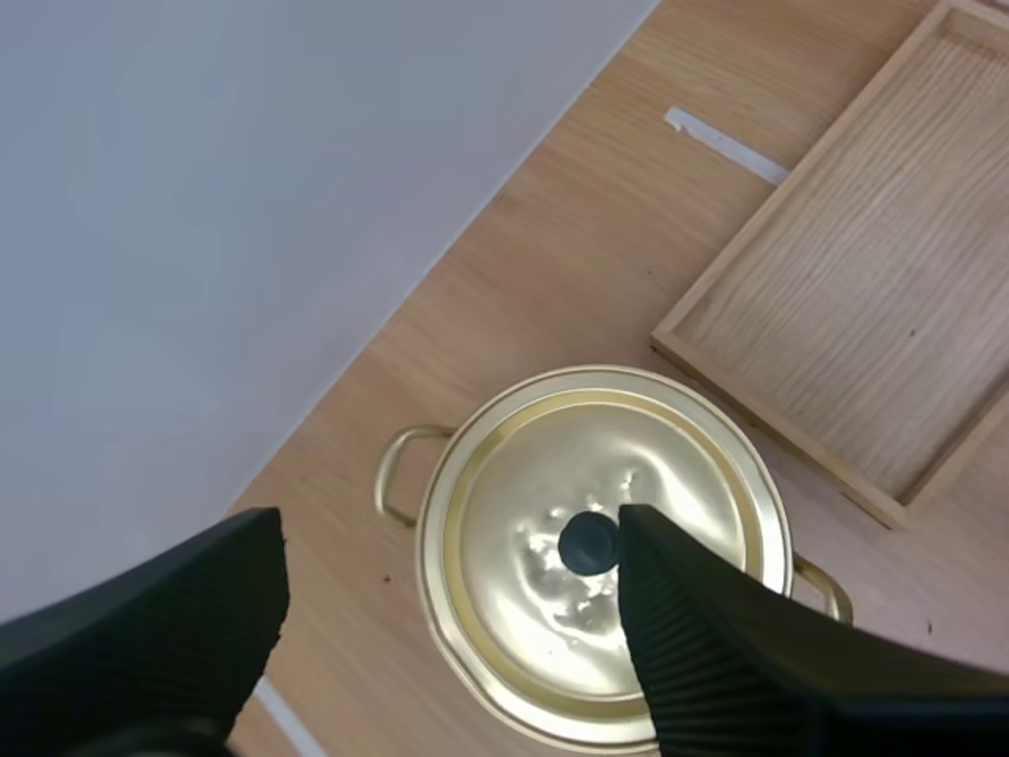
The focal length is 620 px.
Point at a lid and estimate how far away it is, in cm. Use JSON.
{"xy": [593, 437], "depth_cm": 29.5}
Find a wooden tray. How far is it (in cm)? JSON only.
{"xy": [848, 319], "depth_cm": 33.6}
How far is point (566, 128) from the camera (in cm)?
41.3
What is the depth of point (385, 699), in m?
0.360
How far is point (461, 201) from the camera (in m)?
0.391
